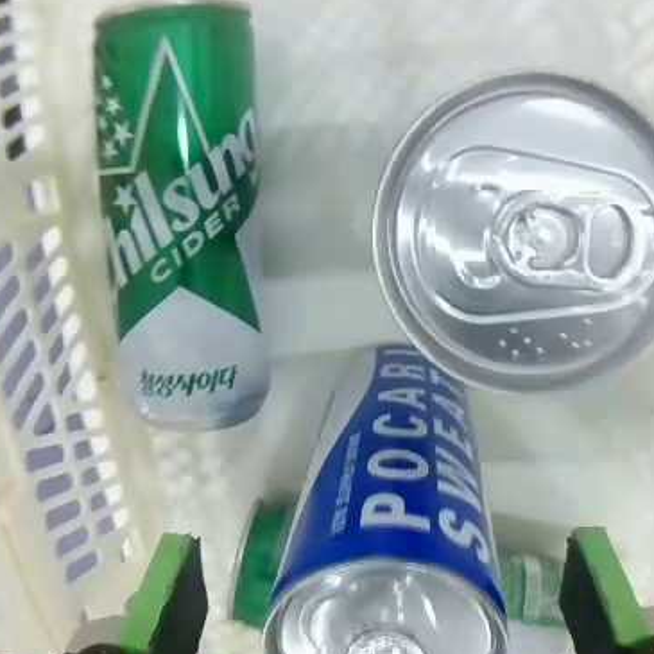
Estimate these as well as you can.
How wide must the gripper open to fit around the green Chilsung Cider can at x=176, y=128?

around 4.6 centimeters

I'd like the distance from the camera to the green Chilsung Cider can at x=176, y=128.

around 17.2 centimeters

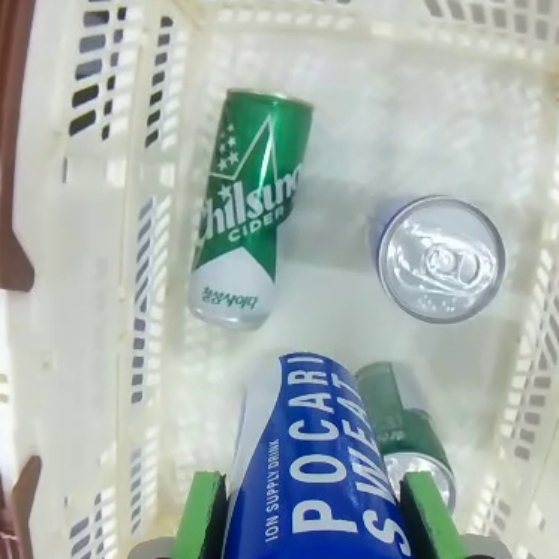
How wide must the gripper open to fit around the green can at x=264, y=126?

around 4.6 centimeters

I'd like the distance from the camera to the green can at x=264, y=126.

around 27.1 centimeters

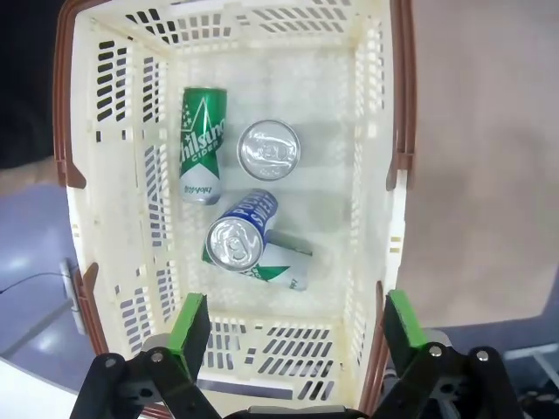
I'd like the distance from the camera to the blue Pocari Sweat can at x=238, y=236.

around 26.5 centimeters

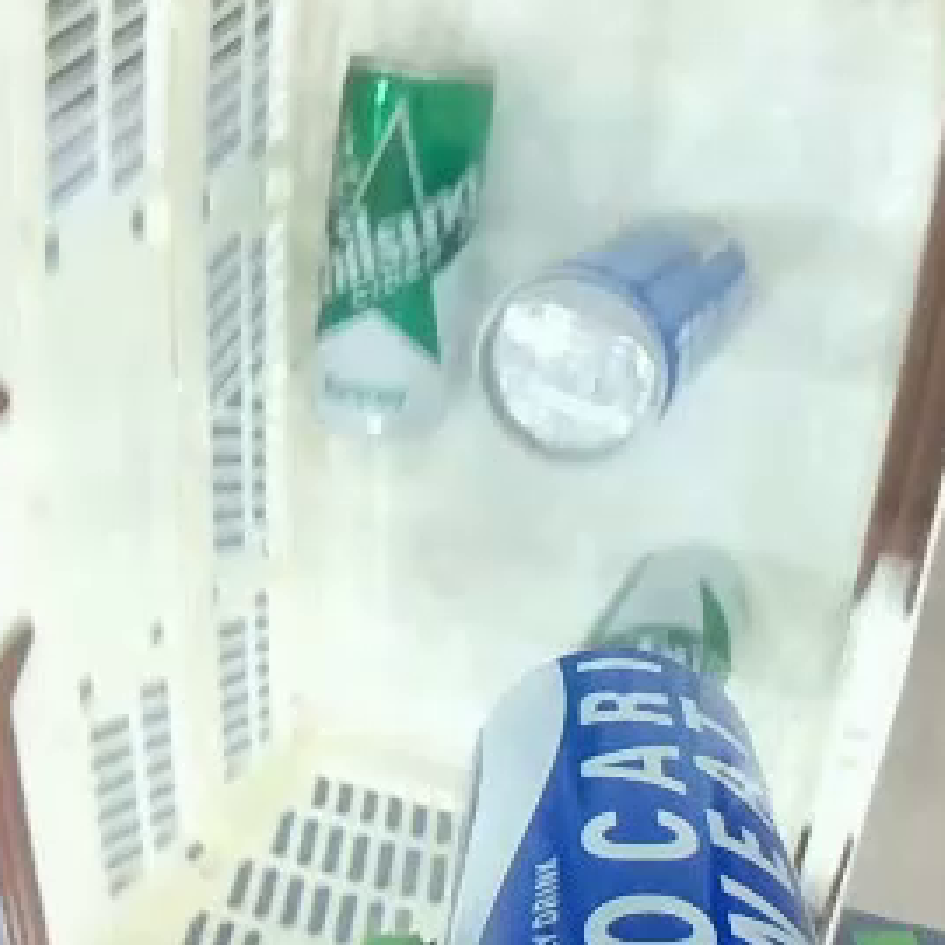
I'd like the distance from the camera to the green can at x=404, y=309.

around 41.7 centimeters

